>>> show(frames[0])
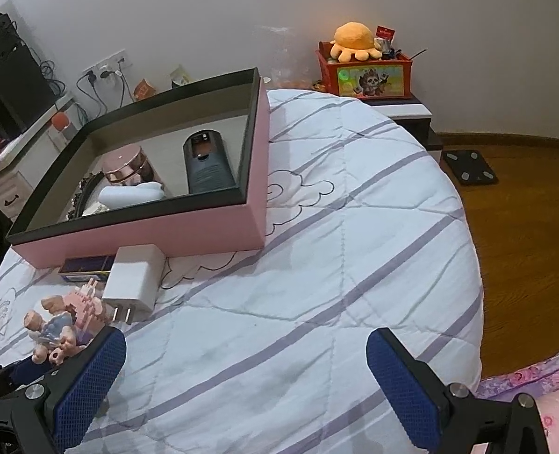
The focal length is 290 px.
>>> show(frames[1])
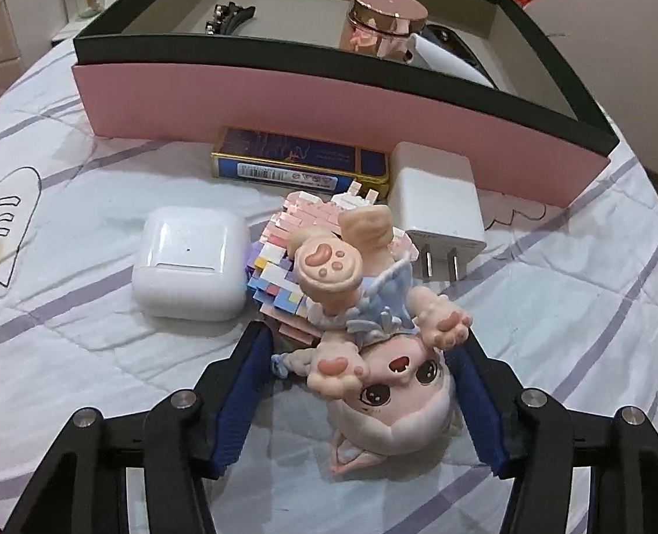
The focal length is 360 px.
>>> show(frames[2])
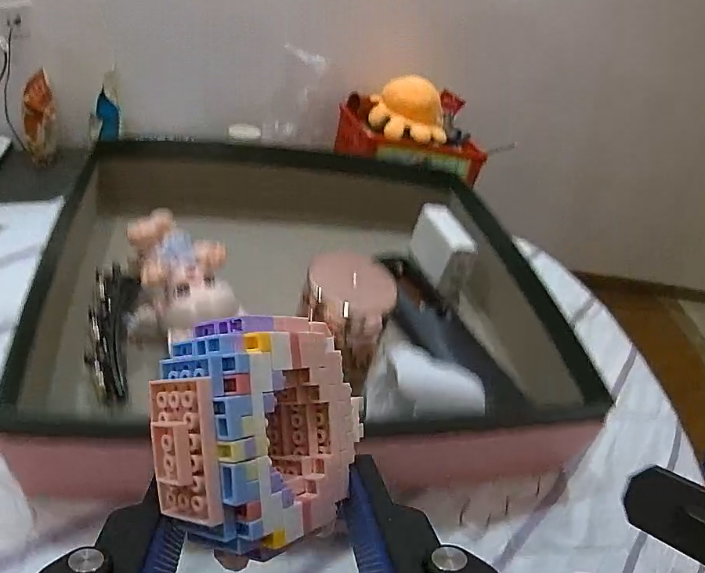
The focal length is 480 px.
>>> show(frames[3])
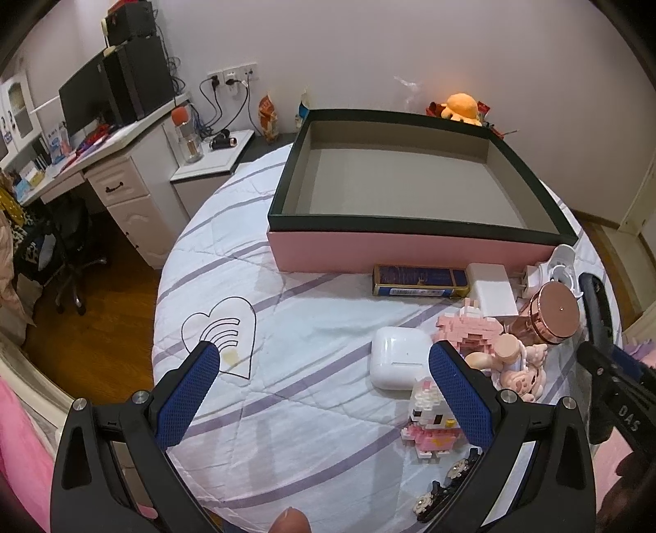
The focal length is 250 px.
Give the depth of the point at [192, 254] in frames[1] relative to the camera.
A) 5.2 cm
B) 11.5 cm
B
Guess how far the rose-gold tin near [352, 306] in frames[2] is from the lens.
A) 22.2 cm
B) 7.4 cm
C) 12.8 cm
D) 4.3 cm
A
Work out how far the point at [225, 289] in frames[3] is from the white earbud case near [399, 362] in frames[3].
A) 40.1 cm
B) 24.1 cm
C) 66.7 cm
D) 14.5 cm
D
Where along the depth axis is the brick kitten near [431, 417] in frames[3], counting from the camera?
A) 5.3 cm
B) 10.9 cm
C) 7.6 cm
B
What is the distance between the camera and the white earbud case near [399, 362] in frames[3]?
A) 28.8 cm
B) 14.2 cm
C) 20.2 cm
B
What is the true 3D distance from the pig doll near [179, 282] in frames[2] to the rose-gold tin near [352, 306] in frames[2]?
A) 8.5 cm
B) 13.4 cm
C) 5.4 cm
A
